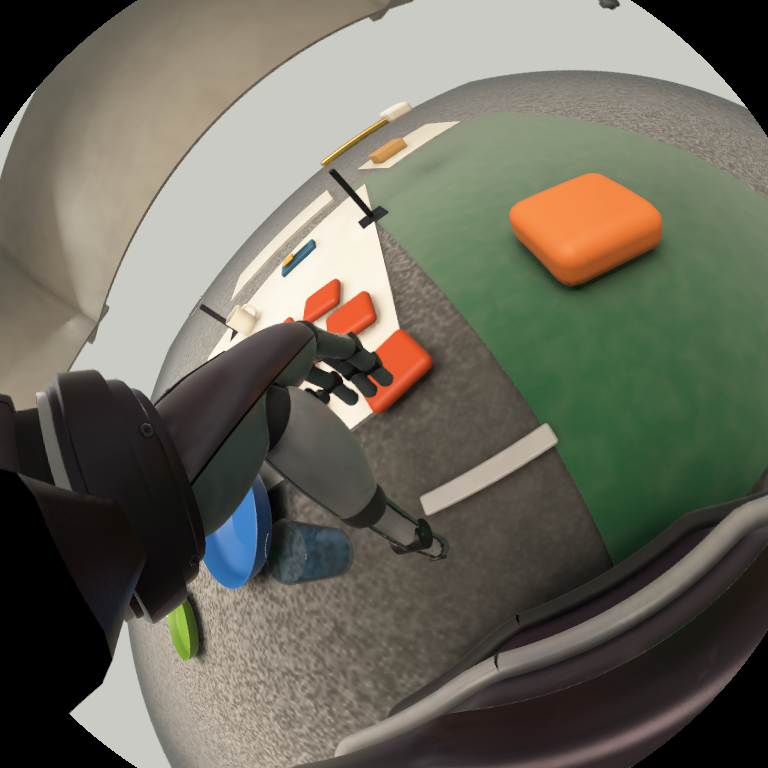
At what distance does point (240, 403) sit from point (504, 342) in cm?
35.3

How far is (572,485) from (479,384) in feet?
0.581

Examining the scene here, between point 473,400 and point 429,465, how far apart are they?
0.336 ft

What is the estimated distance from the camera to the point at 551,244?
28.0cm

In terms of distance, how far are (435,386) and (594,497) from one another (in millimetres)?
258

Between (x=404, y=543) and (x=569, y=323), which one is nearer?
(x=404, y=543)

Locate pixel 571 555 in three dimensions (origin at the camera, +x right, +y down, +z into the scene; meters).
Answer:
(0.193, 0.177, 0.198)

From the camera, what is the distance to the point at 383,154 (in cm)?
105.4

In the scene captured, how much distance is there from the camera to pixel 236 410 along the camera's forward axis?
65mm

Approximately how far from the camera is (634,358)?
230mm

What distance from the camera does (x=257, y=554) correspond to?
1.180ft

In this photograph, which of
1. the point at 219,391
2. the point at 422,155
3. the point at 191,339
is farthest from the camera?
the point at 191,339

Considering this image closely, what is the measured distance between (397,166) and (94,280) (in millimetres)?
2653

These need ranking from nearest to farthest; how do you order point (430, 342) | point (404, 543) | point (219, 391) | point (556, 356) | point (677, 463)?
1. point (219, 391)
2. point (404, 543)
3. point (677, 463)
4. point (556, 356)
5. point (430, 342)

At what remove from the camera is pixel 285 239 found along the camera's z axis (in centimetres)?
132.1

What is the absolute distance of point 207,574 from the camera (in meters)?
0.527

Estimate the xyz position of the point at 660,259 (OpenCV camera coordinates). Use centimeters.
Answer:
(41.3, -18.6, 22.9)

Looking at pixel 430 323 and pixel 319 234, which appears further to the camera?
pixel 319 234

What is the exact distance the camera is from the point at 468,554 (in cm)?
26.2

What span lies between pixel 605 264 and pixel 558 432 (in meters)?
0.235

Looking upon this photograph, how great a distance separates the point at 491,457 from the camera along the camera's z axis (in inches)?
11.85

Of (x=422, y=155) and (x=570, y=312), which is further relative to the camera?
(x=422, y=155)

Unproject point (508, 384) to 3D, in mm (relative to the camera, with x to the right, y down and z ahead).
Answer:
(159, 1, 327)
